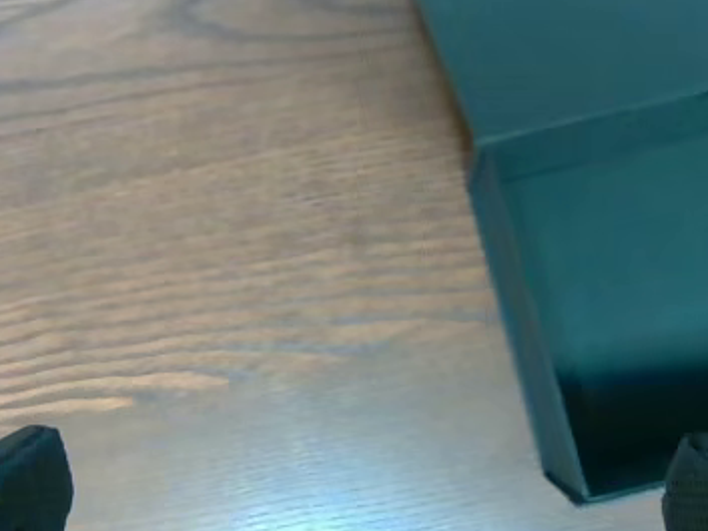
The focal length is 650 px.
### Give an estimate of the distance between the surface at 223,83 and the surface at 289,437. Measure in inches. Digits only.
9.3

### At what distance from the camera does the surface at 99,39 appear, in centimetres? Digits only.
45.0

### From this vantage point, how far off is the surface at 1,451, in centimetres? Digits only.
8.3

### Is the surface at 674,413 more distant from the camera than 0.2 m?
Yes.

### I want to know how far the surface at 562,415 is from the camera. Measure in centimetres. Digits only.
31.4

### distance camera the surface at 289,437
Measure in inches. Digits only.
15.8

